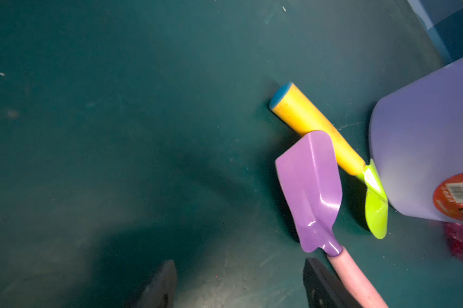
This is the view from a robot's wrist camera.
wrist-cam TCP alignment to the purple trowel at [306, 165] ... right 5.2 cm, then up 1.9 cm
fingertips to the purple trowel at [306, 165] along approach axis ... 6.2 cm
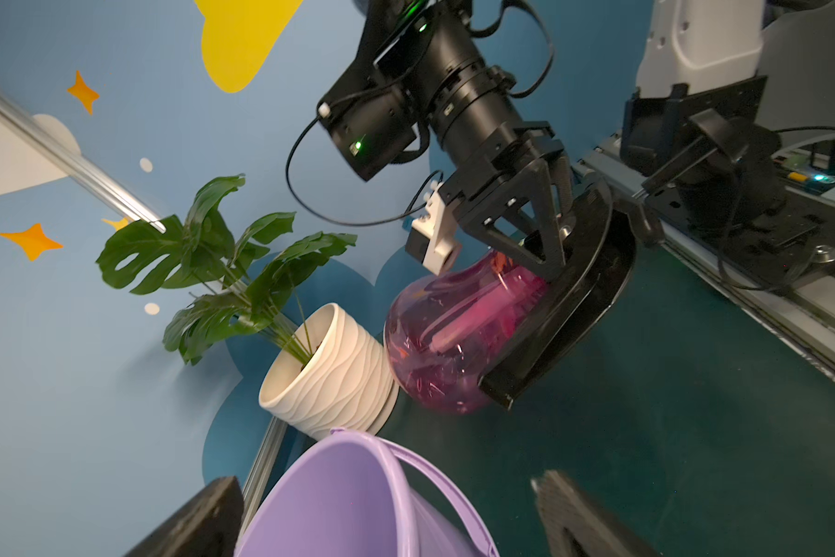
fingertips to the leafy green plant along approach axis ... 34.9 cm
